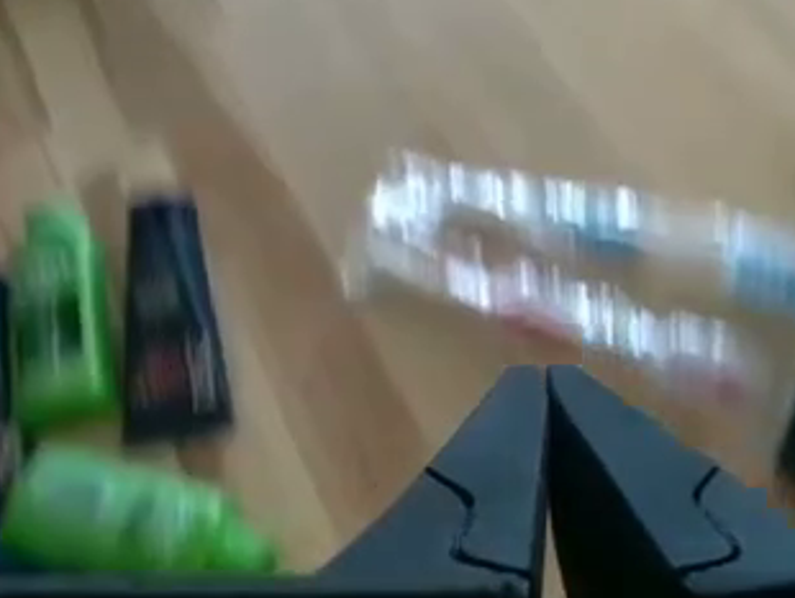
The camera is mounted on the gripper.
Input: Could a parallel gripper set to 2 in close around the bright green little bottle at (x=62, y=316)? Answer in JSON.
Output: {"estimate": true}
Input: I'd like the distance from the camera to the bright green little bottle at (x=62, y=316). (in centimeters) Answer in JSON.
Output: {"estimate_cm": 33}
